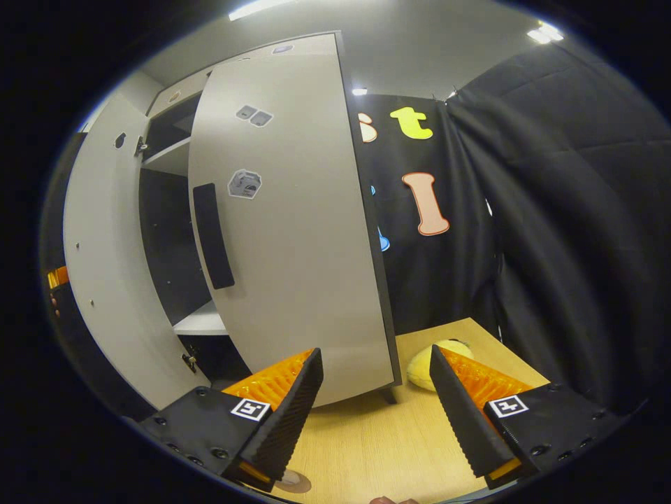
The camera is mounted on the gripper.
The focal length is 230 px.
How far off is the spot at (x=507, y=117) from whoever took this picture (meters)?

About 0.546 meters.

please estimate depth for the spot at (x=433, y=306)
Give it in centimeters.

About 85.1 centimeters.

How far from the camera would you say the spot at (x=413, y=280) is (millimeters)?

About 821 millimeters.

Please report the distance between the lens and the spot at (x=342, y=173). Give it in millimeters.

About 310 millimeters.

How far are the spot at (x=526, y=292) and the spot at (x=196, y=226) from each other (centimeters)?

About 108.6 centimeters.

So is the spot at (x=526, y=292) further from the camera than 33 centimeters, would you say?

Yep.

